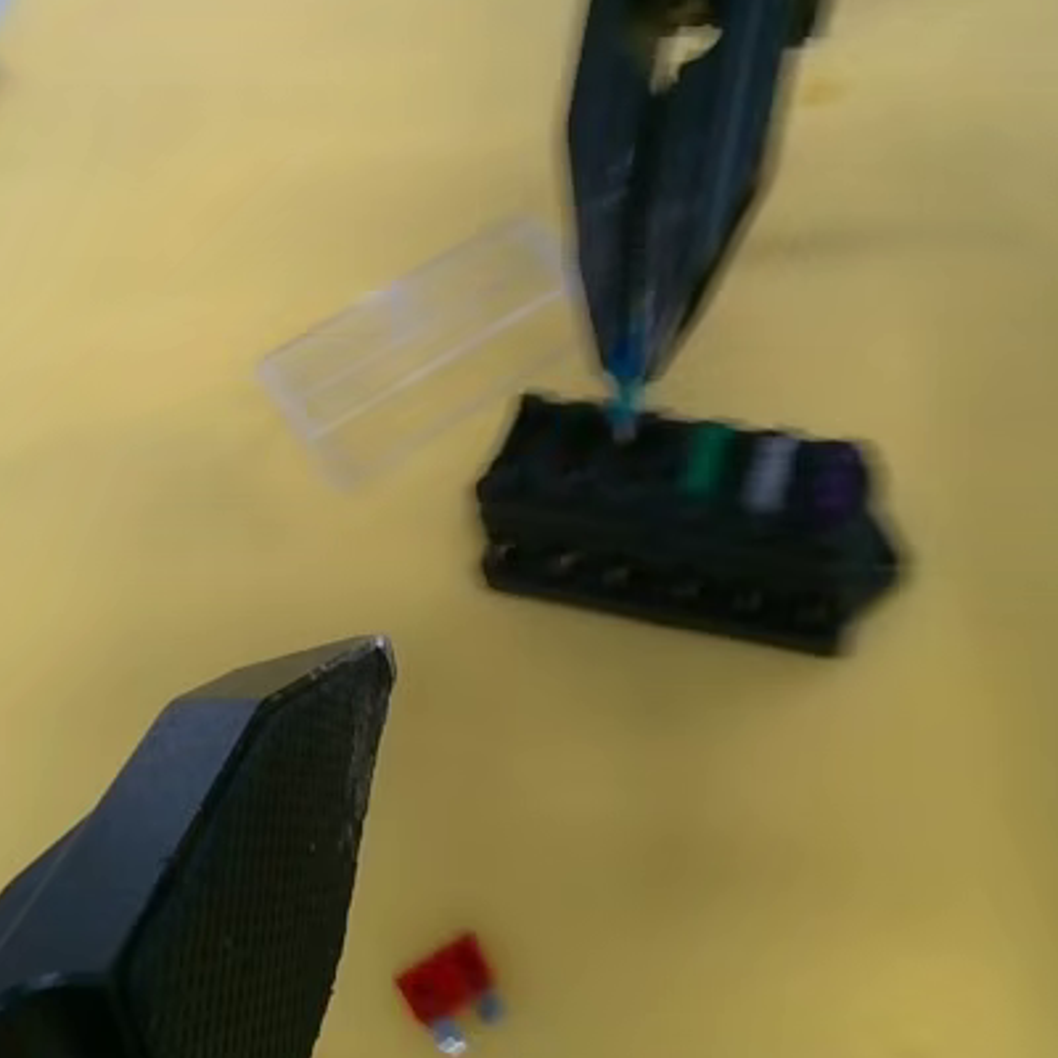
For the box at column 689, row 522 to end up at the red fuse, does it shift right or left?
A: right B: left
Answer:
B
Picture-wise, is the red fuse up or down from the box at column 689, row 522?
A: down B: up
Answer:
A
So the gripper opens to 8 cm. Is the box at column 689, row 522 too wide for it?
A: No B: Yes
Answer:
A
